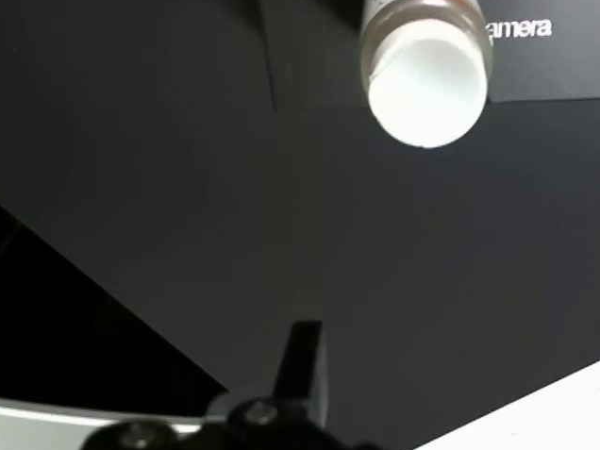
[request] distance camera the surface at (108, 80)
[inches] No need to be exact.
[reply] About 19 in.
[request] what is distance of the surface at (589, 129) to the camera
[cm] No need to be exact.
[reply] About 46 cm from the camera.
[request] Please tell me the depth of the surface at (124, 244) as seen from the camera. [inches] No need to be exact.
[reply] About 22 in from the camera.
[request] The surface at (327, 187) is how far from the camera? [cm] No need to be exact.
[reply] About 51 cm.
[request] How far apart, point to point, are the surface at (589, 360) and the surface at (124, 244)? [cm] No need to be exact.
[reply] It comes to 40 cm.
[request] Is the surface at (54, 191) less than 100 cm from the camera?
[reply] yes
